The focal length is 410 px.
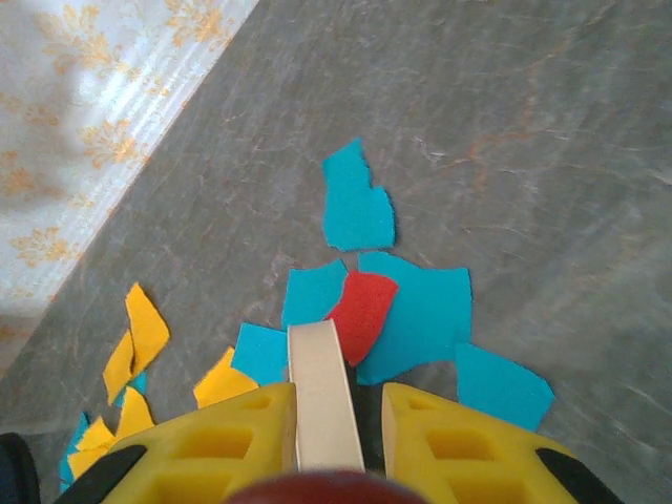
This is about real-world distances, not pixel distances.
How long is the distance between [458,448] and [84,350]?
433mm

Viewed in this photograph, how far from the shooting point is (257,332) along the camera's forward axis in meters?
0.271

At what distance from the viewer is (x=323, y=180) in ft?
0.877

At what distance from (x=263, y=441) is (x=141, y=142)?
40.0 cm

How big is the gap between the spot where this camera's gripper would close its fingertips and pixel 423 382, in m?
0.119

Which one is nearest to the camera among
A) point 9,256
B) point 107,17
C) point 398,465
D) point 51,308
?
point 398,465

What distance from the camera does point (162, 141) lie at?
1.319ft

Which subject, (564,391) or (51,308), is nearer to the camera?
(564,391)

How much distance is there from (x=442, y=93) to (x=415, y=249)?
0.295 feet

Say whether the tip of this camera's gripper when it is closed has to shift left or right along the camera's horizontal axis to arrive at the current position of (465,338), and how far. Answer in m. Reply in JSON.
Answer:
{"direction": "right", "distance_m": 0.059}

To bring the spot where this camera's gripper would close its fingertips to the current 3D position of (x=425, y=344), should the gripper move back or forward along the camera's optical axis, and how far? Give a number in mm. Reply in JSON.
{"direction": "forward", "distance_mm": 111}

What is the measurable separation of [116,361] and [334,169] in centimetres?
26.7

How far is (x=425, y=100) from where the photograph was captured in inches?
9.26

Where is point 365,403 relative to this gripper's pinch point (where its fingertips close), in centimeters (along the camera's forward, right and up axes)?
(12.2, 1.3, -4.7)

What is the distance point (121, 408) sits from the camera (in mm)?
343

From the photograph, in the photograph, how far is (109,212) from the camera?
17.01 inches

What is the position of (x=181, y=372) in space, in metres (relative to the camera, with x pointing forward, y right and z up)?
(0.309, -0.120, -0.094)

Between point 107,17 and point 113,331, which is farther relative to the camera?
point 113,331

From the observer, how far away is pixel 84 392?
38.5 cm

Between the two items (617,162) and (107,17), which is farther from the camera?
(107,17)

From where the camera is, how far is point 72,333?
42.4cm

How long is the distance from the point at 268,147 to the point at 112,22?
0.161 meters

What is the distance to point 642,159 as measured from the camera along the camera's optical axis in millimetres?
169

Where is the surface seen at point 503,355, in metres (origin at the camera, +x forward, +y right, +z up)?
(0.183, 0.073, -0.048)

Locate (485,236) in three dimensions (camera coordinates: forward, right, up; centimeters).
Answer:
(19.9, 7.1, 0.6)

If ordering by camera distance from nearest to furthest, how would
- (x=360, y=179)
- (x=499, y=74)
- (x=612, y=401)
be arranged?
(x=612, y=401)
(x=499, y=74)
(x=360, y=179)

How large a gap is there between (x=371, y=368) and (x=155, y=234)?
25.0cm
